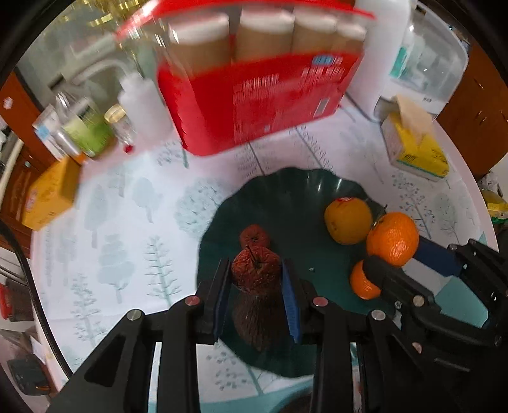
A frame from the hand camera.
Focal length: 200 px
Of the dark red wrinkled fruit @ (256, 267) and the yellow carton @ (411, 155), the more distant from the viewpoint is the yellow carton.
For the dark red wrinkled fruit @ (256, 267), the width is 28 mm.
